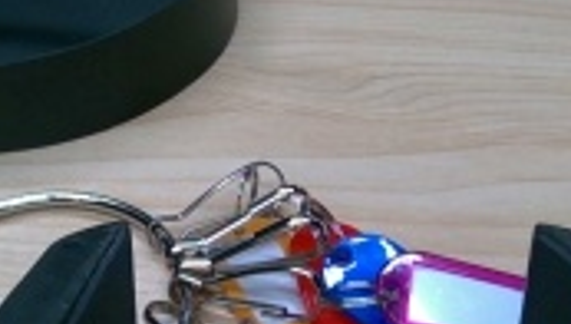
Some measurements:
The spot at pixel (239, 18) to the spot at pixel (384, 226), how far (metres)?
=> Roughly 0.117 m in a straight line.
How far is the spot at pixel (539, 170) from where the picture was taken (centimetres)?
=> 20.3 cm from the camera.
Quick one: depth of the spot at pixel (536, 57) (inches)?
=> It's roughly 9.6 in from the lens.
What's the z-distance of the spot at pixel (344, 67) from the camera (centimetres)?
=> I'd say 24.5 cm.
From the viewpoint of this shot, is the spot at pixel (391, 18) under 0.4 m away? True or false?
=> True.
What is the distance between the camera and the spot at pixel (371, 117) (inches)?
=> Maybe 8.8 in.
